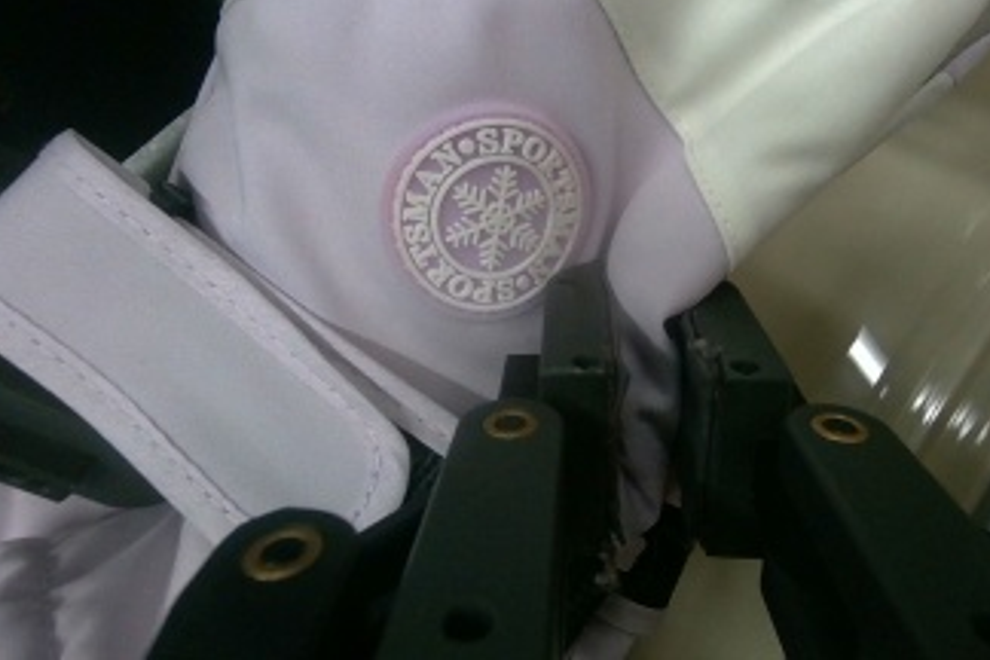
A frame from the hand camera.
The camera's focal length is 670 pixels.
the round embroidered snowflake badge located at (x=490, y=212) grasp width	2.5 cm.
